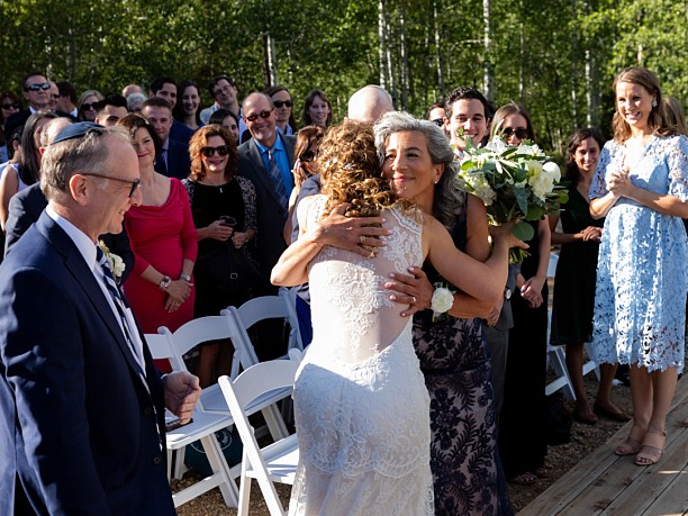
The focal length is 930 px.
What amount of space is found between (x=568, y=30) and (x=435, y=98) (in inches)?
157

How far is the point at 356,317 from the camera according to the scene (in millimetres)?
3059

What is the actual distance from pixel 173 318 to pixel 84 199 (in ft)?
10.9

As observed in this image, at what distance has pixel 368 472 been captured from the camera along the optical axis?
3.02 m

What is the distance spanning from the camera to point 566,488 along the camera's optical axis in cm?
475

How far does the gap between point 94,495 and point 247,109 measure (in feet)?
15.2

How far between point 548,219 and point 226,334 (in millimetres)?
1970

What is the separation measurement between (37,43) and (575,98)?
47.5 ft

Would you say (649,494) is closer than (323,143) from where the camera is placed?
No

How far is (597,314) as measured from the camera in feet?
17.9

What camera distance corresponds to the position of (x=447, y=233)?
323cm

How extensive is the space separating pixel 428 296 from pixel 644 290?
96.4 inches

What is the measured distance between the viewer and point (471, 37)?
24.1 m

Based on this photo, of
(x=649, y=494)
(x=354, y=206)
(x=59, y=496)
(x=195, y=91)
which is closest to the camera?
(x=59, y=496)

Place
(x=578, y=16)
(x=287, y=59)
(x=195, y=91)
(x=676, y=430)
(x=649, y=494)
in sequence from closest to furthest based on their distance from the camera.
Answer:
(x=649, y=494), (x=676, y=430), (x=195, y=91), (x=287, y=59), (x=578, y=16)

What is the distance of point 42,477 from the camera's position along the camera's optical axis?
7.12 ft

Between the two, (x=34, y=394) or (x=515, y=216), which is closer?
(x=34, y=394)

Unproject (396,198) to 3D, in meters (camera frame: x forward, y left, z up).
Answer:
(3.08, -0.17, 0.20)

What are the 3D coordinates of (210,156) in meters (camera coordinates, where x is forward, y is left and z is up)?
(5.97, 0.85, 0.64)

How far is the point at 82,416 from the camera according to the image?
221cm

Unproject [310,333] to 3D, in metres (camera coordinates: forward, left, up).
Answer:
(5.66, 0.20, -0.46)

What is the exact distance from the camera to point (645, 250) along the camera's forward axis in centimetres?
514
